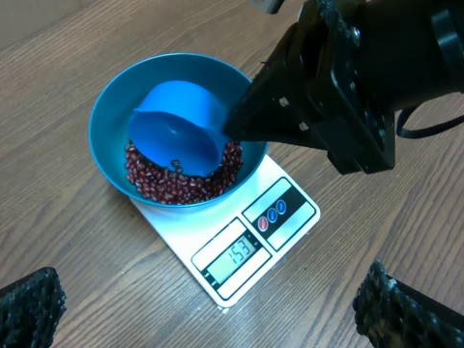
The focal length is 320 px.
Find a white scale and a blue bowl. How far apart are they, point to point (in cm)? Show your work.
White scale: pixel (228, 237), depth ≈ 33.0 cm
Blue bowl: pixel (200, 69), depth ≈ 33.5 cm
Offset in the image plane ≈ 18.1 cm
Depth offset = 33.5 − 33.0 = 0.5 cm
Total distance = √(offset in the image plane² + depth offset²) = √(18.1² + 0.5²) = 18.1 cm
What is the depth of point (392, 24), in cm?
13.5
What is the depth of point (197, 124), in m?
0.238
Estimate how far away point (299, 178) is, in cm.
38.3
